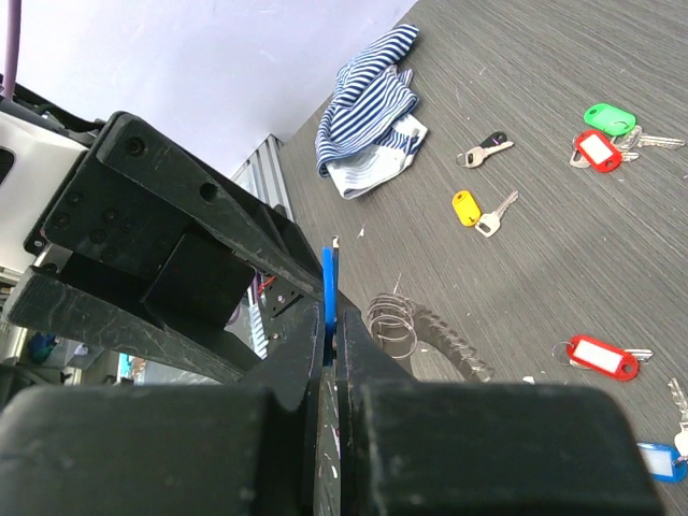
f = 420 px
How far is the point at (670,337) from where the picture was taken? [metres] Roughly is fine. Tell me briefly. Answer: The camera depth at the point at (670,337) is 0.29 meters.
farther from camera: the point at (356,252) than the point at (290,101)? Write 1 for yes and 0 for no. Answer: 0
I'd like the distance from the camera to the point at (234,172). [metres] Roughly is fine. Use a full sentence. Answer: Looking through the camera, the point at (234,172) is about 0.89 meters away.
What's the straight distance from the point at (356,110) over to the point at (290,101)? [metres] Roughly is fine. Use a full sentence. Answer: Measured point to point, the point at (356,110) and the point at (290,101) are 0.26 meters apart.
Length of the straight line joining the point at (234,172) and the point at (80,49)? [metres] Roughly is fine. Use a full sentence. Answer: As the crow flies, the point at (234,172) to the point at (80,49) is 0.33 meters.
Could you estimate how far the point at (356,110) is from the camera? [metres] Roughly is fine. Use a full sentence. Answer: The estimated depth of the point at (356,110) from the camera is 0.60 meters.
